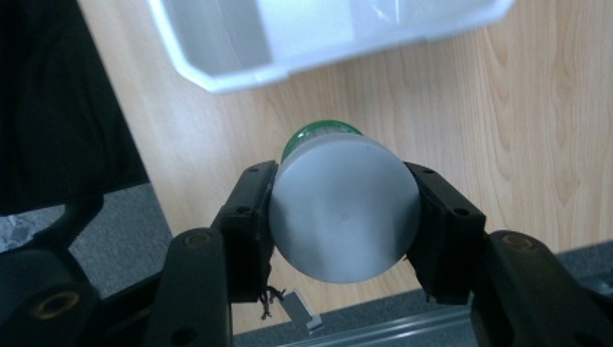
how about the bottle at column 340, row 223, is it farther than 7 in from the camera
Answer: no
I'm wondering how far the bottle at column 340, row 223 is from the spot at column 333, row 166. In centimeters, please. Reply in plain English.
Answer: The estimated distance from the bottle at column 340, row 223 to the spot at column 333, row 166 is 1.5 cm.
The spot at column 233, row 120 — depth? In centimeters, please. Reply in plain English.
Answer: The spot at column 233, row 120 has a depth from the camera of 28.7 cm.
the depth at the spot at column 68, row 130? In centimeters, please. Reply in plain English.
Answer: The camera sees the spot at column 68, row 130 at a depth of 30.7 cm.
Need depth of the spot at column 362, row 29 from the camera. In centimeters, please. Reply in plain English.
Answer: Seen from the camera, the spot at column 362, row 29 lies at a depth of 27.3 cm.
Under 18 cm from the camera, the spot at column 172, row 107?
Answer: no
